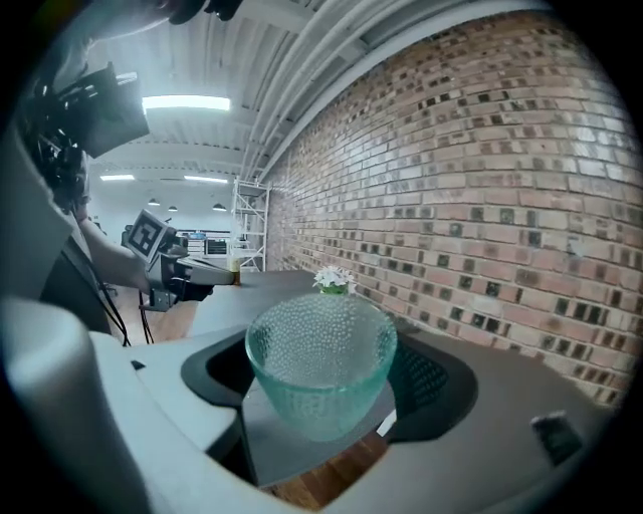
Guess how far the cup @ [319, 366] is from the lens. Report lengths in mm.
93
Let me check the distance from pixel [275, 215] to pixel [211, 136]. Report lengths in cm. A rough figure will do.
227
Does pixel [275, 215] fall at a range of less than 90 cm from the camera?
no
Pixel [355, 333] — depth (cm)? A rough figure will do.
9
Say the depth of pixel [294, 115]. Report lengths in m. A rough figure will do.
1.83
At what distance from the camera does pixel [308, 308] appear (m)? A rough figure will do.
0.10
